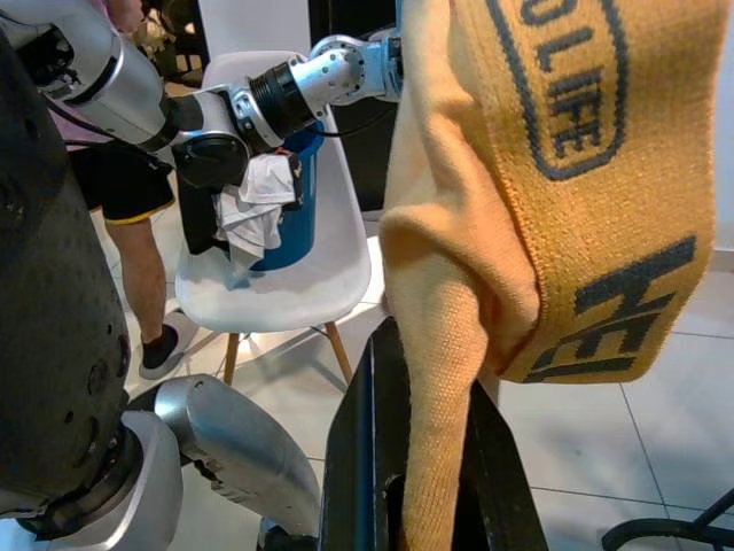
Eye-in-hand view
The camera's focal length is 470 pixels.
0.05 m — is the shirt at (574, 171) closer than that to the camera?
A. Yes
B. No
B
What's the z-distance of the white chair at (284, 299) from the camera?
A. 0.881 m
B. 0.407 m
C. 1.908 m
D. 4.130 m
A
